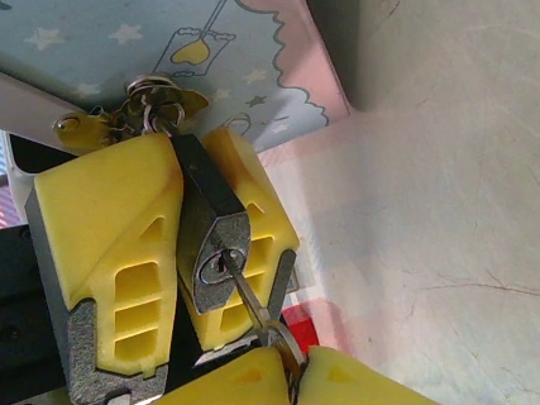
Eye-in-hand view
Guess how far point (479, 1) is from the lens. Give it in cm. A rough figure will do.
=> I'd say 10 centimetres.
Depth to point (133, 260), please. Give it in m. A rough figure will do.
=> Estimated at 0.10 metres.
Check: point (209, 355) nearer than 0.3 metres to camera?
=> Yes
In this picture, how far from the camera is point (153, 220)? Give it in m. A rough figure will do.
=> Maybe 0.10 metres.
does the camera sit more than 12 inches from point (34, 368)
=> No
